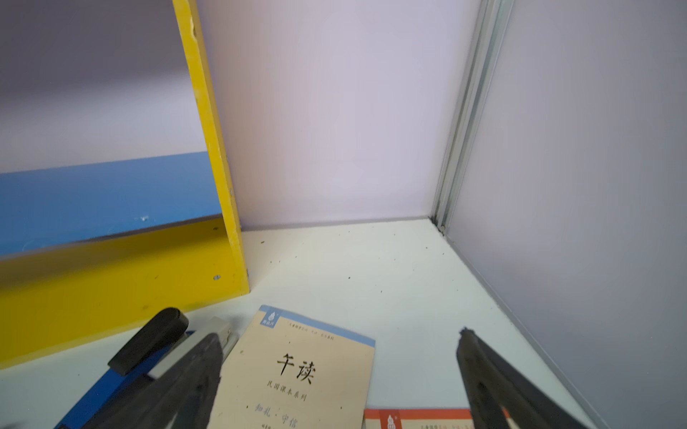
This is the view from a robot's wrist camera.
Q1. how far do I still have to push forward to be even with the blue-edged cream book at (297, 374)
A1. 9 cm.

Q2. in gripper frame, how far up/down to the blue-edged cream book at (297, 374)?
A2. 17 cm down.

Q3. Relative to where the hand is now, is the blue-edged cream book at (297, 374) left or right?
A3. Left.

